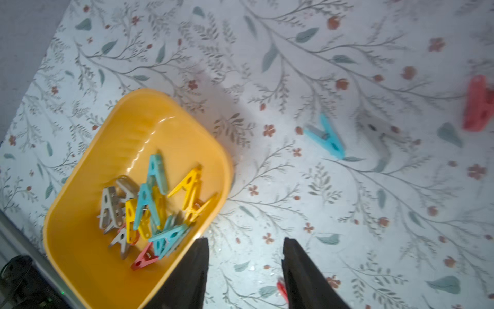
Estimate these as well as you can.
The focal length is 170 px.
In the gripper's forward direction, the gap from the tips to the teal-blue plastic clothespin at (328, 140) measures five inches.
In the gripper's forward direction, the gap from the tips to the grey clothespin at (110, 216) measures five inches.
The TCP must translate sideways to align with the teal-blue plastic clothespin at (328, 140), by four inches right.
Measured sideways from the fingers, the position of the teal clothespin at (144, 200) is five inches left.
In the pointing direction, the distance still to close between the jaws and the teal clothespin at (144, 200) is five inches.
